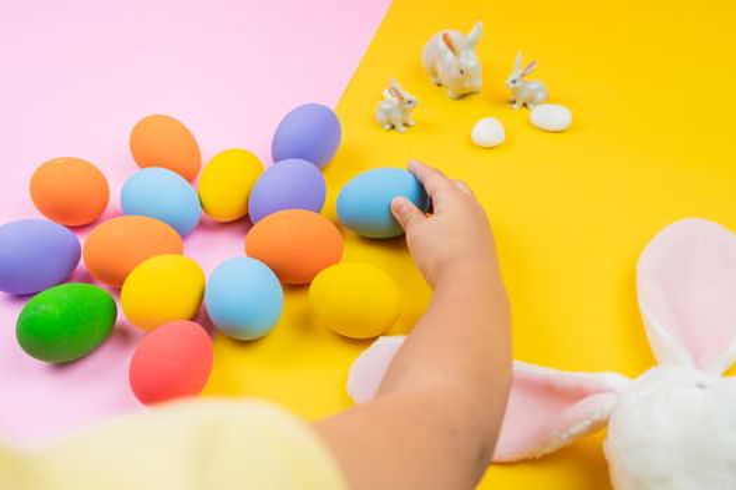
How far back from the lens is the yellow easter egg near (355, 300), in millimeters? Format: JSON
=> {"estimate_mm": 611}
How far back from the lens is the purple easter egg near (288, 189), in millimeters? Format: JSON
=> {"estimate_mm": 672}
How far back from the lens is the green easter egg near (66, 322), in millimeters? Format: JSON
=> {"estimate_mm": 604}
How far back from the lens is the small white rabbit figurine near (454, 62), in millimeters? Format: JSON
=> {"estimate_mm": 798}
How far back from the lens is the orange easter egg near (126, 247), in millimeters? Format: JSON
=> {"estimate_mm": 639}
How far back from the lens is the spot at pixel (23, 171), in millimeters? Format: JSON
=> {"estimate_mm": 762}
